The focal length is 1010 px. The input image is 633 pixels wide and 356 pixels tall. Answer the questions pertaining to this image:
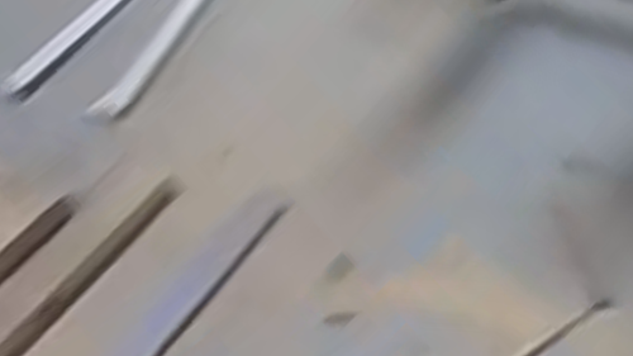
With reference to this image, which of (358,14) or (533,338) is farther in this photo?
(358,14)

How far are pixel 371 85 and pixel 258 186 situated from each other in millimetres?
298

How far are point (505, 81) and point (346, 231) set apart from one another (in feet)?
1.439

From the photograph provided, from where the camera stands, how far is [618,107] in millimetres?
1824

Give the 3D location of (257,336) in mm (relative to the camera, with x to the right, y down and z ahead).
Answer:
(-100, 269, 1721)

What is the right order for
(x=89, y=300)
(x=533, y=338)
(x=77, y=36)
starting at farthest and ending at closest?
(x=77, y=36) → (x=89, y=300) → (x=533, y=338)

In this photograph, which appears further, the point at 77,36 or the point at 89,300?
the point at 77,36

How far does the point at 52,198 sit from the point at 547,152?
95.8 cm

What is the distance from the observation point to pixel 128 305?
69.86 inches

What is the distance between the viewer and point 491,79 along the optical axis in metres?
2.011

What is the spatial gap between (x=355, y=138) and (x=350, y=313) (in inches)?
14.34

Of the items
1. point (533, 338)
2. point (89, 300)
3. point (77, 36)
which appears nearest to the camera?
point (533, 338)

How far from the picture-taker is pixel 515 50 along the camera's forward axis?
201.3cm

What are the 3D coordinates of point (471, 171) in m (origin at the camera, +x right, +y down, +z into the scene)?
(0.283, -0.012, 1.831)

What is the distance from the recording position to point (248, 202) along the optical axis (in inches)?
75.26

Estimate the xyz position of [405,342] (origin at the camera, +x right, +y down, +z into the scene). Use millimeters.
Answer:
(144, 265, 1626)

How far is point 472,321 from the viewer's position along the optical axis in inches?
64.25

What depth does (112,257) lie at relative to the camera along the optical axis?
72.88 inches

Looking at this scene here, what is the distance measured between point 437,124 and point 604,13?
0.395 m

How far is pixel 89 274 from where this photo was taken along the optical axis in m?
1.828

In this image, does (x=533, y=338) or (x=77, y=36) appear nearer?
(x=533, y=338)

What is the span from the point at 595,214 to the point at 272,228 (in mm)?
576

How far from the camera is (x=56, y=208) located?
191.7 cm
